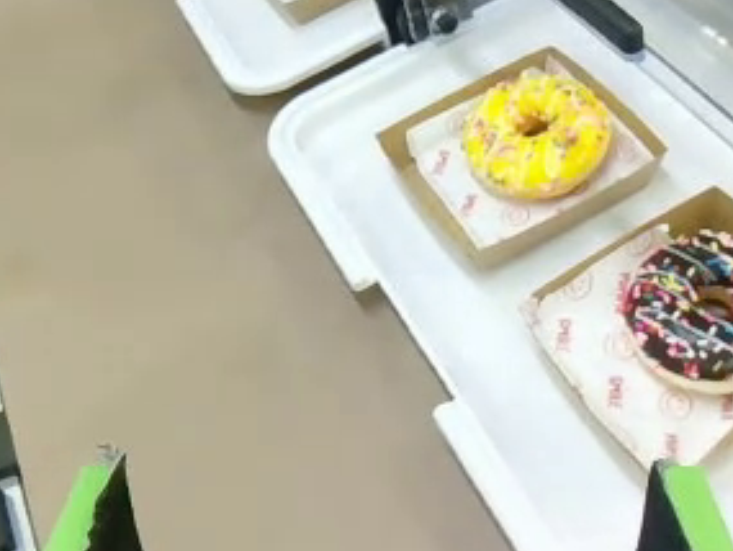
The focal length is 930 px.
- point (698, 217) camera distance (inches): 19.9
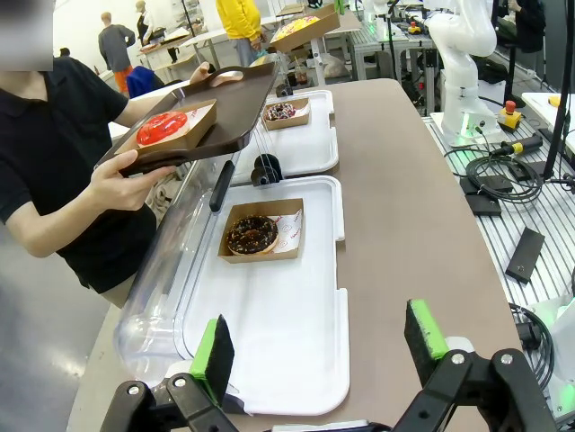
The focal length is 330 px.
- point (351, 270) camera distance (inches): 20.1
